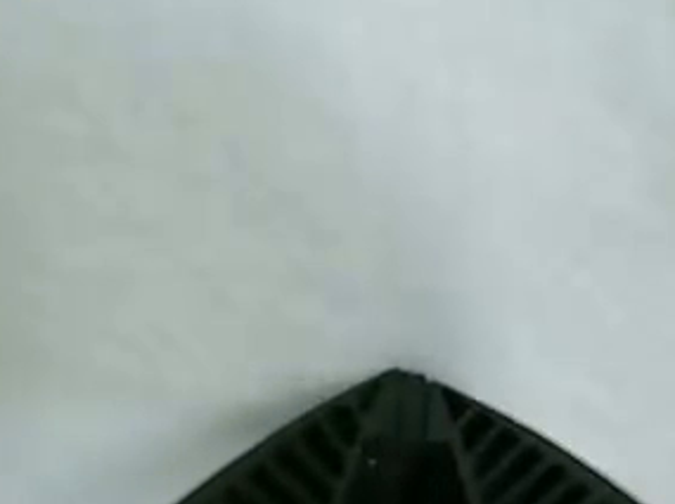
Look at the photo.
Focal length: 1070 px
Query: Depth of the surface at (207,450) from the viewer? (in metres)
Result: about 0.143 metres
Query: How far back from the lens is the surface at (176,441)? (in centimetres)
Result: about 14.4 centimetres
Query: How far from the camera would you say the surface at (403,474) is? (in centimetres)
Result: about 11.8 centimetres
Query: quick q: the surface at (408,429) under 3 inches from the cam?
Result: no
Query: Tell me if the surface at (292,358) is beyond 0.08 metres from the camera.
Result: yes
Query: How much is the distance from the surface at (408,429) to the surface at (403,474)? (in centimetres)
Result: about 0.5 centimetres
